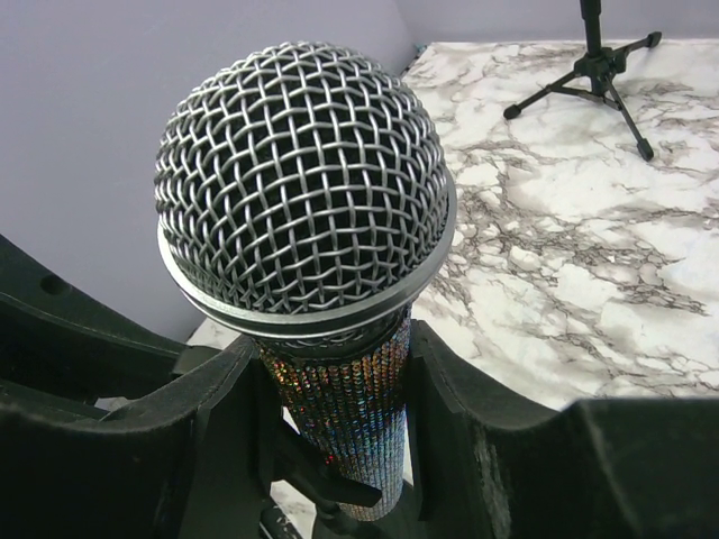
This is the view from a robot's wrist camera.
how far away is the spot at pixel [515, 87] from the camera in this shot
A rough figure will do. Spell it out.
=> sixty-three centimetres
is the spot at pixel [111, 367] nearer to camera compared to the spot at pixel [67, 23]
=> yes
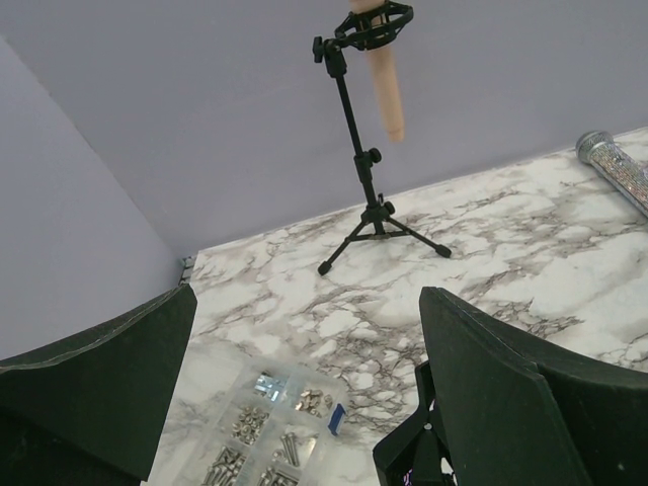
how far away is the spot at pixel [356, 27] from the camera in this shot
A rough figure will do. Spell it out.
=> forty-nine centimetres
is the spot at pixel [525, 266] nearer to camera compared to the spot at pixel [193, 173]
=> yes
